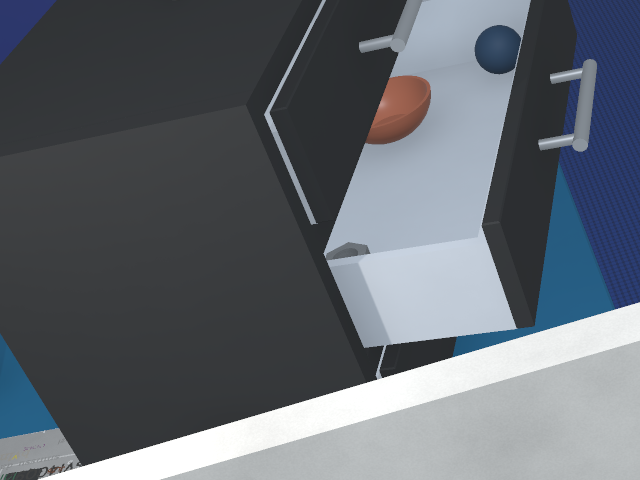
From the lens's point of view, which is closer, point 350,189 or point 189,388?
point 189,388

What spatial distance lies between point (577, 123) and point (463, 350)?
0.719 feet

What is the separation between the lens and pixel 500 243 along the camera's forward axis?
77.8cm

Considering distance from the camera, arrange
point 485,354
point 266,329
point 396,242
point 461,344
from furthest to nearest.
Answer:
1. point 461,344
2. point 396,242
3. point 266,329
4. point 485,354

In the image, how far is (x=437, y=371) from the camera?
444 millimetres

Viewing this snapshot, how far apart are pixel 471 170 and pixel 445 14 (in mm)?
202

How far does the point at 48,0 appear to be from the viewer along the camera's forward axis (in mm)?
1626

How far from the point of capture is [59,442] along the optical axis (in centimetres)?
107.1

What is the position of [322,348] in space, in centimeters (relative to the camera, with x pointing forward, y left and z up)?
(83.0, -0.2, -7.2)

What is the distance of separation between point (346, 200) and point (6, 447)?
1.215 ft

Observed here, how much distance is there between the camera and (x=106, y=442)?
0.938 metres

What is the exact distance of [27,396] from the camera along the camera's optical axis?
3.908ft

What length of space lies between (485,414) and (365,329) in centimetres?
41.3

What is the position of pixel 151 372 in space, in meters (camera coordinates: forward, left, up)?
(0.882, 0.119, -0.093)

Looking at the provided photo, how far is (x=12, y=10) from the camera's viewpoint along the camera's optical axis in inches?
64.26

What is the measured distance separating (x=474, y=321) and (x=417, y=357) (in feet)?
0.315

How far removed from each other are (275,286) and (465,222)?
0.194 metres

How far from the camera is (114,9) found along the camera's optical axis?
3.147ft

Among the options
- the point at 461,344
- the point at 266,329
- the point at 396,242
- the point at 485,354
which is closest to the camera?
the point at 485,354

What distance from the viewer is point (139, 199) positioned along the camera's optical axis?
2.590ft

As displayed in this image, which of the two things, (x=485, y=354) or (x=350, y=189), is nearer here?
(x=485, y=354)

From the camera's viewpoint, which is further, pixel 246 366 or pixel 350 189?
pixel 350 189

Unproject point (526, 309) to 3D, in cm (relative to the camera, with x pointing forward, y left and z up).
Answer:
(80.4, -13.3, -4.5)
